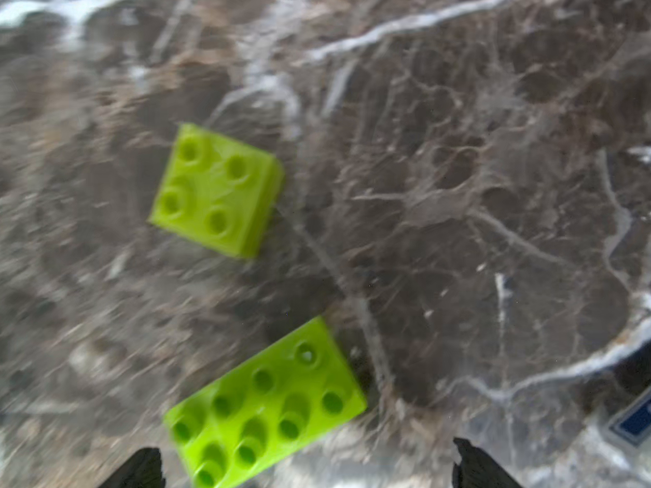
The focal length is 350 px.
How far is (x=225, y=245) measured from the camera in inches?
4.26

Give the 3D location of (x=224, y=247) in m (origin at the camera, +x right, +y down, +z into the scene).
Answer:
(-0.032, 0.001, 0.108)

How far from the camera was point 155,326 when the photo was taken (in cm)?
12.8

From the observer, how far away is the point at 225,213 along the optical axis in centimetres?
10.7

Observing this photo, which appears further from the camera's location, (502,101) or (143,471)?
(502,101)

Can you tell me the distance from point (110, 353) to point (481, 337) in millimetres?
136

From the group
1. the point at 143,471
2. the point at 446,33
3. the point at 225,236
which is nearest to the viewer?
the point at 143,471

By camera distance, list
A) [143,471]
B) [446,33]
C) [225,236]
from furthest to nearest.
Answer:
1. [446,33]
2. [225,236]
3. [143,471]

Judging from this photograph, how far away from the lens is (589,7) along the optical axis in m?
0.123

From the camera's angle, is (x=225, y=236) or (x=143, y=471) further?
(x=225, y=236)

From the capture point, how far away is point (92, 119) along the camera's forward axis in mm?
136

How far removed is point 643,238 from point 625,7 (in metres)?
0.070

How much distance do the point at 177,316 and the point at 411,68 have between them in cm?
11.8

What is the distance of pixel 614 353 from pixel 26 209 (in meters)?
0.219

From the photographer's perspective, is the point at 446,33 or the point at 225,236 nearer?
the point at 225,236

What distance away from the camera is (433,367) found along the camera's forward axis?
0.389 feet

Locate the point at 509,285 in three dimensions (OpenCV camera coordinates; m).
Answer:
(0.060, 0.013, 0.118)

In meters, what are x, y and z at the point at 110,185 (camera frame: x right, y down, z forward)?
(-0.084, -0.021, 0.133)

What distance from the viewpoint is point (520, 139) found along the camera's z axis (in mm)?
122

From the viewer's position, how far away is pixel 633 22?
12.1 cm

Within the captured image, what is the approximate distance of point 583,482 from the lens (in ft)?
0.368

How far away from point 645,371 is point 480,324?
0.165ft

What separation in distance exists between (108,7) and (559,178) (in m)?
0.177
